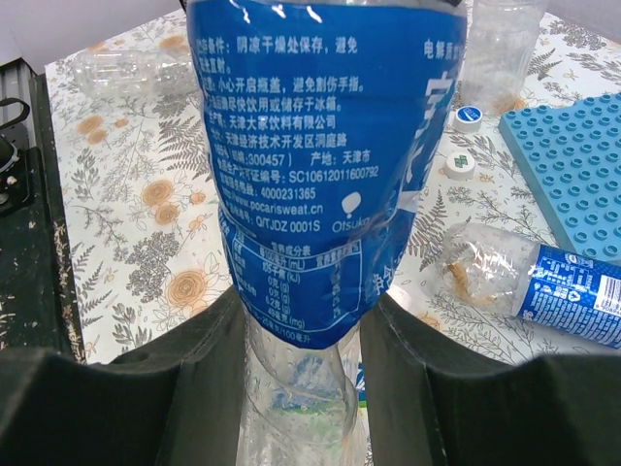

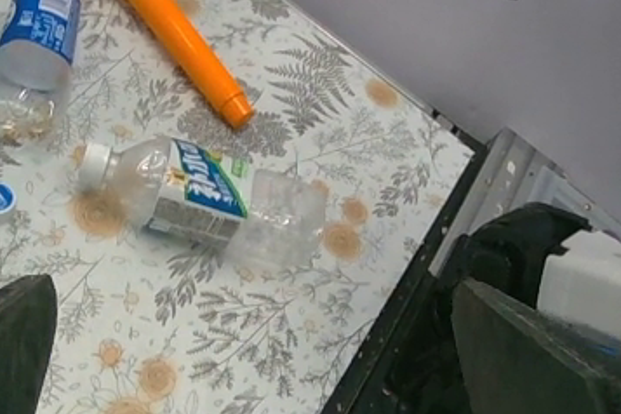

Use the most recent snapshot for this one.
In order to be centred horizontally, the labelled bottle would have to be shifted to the right.
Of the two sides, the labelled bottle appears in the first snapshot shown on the right.
